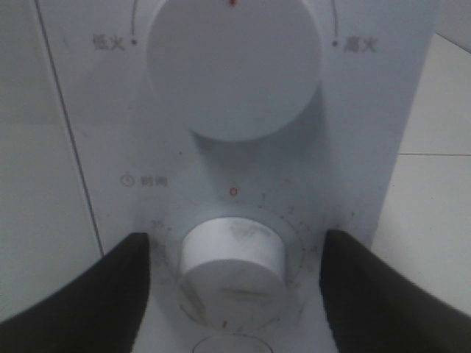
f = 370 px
the microwave at pixel column 375, row 147 in-plane TCP correction: Right: 0.04m and up: 0.04m.
